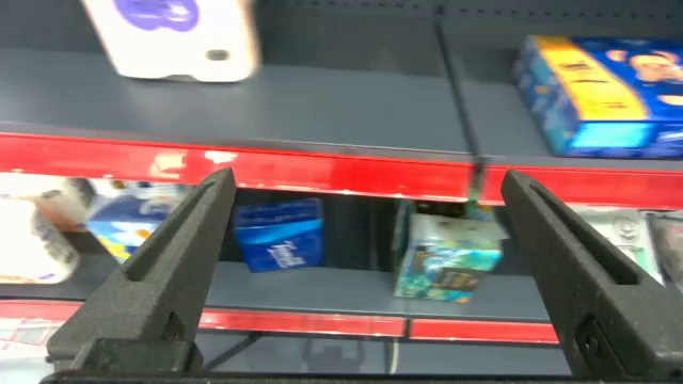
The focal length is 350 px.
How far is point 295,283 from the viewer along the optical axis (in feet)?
2.274

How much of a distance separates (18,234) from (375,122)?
63.6 cm

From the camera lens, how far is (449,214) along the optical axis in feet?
1.859

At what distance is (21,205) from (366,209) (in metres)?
0.652

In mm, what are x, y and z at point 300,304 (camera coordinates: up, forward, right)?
(-215, 666, -80)

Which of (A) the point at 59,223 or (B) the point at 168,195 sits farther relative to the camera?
(A) the point at 59,223

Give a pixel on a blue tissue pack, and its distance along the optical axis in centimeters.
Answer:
[280, 237], 62.3 centimeters

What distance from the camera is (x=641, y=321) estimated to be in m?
0.070

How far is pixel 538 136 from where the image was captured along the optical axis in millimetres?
361

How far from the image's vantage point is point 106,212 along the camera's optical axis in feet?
1.787

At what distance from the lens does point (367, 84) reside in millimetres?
411

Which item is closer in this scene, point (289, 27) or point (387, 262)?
point (289, 27)

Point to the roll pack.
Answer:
[176,36]

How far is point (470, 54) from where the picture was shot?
464mm

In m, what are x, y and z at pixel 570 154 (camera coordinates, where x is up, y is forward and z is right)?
(0.036, 0.334, 0.218)

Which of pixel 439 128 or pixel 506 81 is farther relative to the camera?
pixel 506 81

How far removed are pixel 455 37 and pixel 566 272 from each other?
0.477 meters

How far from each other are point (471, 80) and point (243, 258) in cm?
54.3

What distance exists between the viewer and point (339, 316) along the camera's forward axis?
0.655 meters
